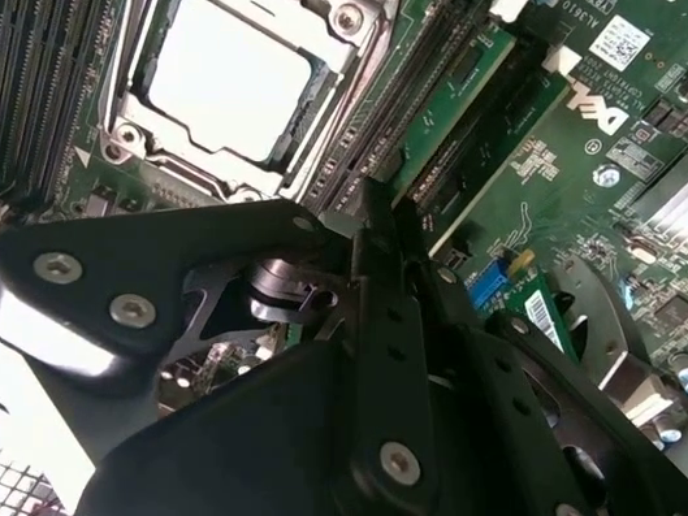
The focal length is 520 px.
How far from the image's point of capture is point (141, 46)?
0.513 ft

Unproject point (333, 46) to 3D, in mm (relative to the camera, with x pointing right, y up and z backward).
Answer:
(-3, 63, -150)

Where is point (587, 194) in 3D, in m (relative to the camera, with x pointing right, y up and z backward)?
(0.083, 0.022, -0.174)

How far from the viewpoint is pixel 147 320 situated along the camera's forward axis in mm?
75

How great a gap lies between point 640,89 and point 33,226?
16.4 centimetres

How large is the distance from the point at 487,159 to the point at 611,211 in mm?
60

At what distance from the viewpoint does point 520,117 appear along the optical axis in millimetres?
142

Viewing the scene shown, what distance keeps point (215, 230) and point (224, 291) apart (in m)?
0.016

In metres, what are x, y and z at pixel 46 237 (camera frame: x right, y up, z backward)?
(-0.046, 0.003, -0.078)

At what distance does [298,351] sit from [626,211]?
0.141 m

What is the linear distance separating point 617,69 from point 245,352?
0.179 metres

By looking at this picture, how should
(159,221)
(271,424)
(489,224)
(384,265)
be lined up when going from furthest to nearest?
(489,224) > (384,265) > (159,221) > (271,424)

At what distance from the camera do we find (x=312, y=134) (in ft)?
0.551

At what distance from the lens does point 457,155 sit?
166mm

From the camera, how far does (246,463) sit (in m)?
0.065

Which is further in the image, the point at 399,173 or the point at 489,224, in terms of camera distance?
the point at 489,224

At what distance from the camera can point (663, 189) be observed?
0.163 metres

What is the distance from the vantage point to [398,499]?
62 mm

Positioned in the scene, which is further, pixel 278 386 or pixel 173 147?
pixel 173 147

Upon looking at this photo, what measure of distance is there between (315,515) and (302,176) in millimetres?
129

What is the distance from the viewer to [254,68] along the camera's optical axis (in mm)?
155

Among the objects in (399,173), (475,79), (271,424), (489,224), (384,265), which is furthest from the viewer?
(489,224)

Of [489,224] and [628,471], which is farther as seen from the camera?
[489,224]
